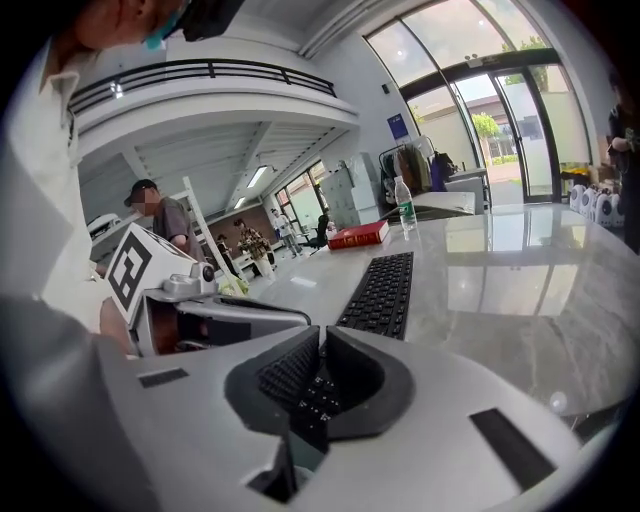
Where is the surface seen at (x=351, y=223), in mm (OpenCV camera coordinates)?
(744, -677, 3656)

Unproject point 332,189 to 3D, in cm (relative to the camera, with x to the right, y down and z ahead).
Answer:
(27.4, -152.5, 358.5)

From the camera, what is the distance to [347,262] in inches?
21.75

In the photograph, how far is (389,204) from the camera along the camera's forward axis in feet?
9.503

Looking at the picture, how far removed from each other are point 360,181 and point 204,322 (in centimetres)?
350.6

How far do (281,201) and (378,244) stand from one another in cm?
511.9

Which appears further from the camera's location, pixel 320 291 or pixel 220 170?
pixel 220 170

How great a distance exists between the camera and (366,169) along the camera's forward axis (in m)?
2.865

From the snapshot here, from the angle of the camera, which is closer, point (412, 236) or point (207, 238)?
point (412, 236)

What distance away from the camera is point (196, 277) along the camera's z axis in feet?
0.408

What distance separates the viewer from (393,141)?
2.460m

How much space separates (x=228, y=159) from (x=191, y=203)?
223.5 centimetres

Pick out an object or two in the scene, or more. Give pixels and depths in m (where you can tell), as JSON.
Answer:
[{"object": "water bottle", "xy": [404, 206]}, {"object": "red book", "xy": [359, 234], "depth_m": 0.649}, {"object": "pale glossy table", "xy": [520, 289]}]

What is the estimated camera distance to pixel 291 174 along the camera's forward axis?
473.7 centimetres

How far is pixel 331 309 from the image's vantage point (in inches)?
13.40

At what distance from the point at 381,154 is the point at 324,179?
1484mm

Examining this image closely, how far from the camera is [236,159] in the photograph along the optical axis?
107.63 inches
